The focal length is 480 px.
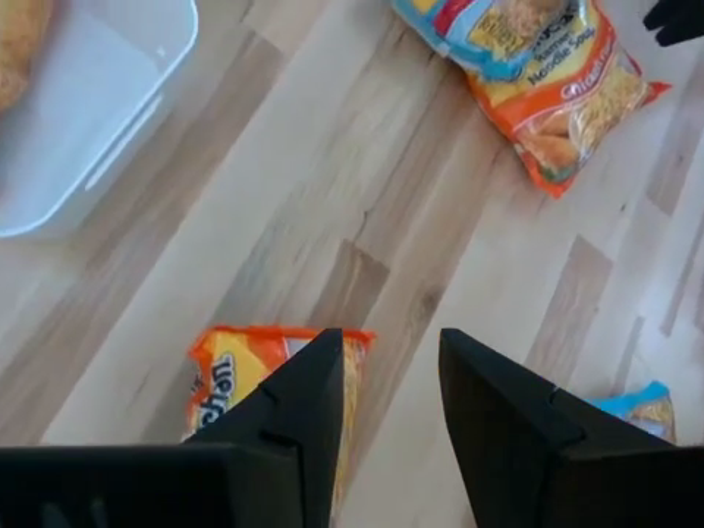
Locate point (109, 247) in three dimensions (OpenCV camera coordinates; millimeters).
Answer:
(-136, -9, 263)

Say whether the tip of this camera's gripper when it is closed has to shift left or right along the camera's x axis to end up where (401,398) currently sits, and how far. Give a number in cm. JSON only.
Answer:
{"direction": "right", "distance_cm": 2.4}

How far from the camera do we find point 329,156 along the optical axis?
1.043 feet

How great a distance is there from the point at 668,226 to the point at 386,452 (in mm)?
335

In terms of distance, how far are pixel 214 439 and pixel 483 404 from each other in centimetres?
4.4

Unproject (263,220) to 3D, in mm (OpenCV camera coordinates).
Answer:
(-55, -27, 297)

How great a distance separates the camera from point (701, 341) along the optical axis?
440 millimetres

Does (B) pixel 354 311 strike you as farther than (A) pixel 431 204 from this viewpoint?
No

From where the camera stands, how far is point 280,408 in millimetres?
68

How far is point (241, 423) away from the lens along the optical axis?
0.064 meters

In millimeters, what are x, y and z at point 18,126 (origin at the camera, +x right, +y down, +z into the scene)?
(-177, -73, 249)

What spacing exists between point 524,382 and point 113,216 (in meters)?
0.252

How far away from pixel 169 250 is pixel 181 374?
72 mm

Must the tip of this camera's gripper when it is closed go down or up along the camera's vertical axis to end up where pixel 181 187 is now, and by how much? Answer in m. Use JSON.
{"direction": "up", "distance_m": 0.066}

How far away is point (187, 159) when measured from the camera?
0.283 meters

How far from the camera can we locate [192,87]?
11.34 inches

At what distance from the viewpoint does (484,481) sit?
80 mm

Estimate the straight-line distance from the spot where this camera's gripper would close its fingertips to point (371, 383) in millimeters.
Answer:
214

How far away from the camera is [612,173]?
416 mm

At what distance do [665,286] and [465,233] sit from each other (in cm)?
21.6

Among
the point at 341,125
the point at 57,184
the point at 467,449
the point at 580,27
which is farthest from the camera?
the point at 580,27

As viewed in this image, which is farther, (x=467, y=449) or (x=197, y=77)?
(x=197, y=77)

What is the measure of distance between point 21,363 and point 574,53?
16.35 inches

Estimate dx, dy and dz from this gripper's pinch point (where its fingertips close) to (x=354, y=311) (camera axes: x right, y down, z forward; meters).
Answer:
(-0.008, 0.011, 0.205)

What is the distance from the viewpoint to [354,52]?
1.089 ft

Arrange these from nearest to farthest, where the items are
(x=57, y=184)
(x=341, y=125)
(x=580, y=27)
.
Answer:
(x=57, y=184) → (x=341, y=125) → (x=580, y=27)

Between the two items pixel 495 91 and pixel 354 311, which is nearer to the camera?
pixel 354 311
